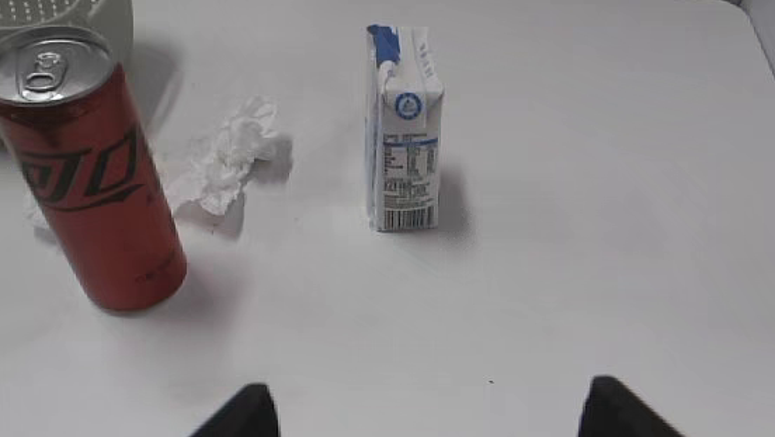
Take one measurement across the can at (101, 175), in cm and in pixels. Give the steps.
Real size ~ 14.5 cm
Edges: (24, 31), (166, 296)
Apparent size = sqrt((166 - 24)**2 + (296 - 31)**2) = 301 px
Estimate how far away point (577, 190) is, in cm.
46.9
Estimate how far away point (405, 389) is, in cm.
36.2
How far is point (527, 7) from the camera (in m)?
0.607
